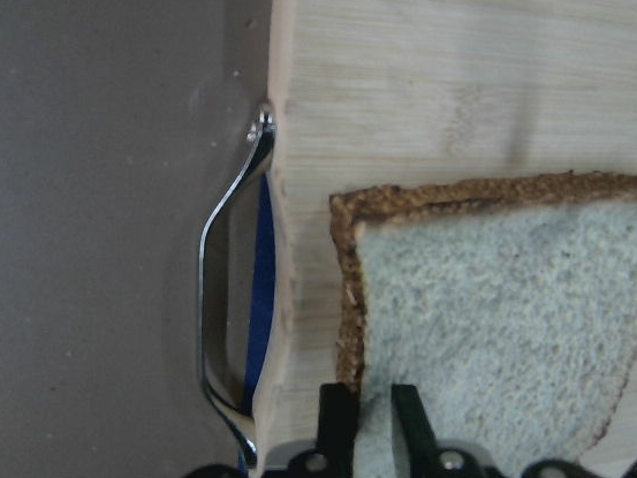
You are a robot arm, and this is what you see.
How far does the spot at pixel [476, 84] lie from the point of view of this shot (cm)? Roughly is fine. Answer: 14 cm
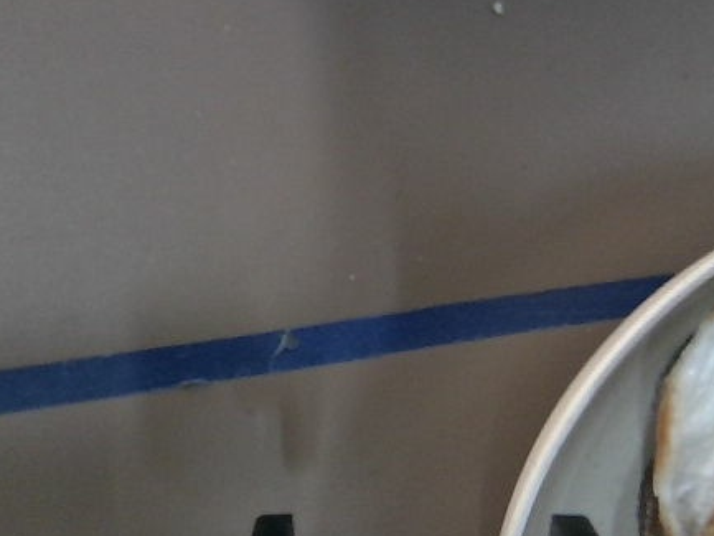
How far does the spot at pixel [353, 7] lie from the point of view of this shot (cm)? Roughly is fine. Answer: 16 cm
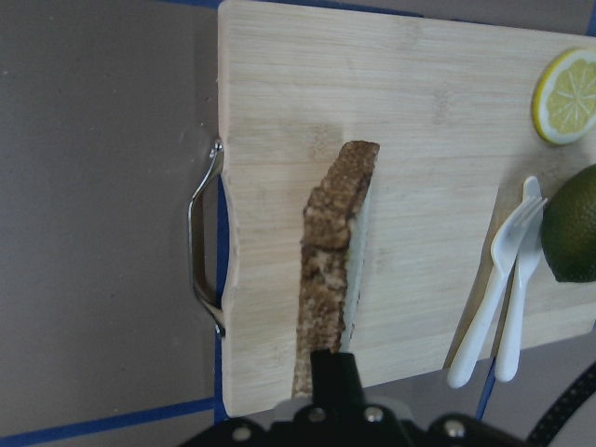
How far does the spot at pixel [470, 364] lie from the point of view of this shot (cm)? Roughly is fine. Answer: 32 cm
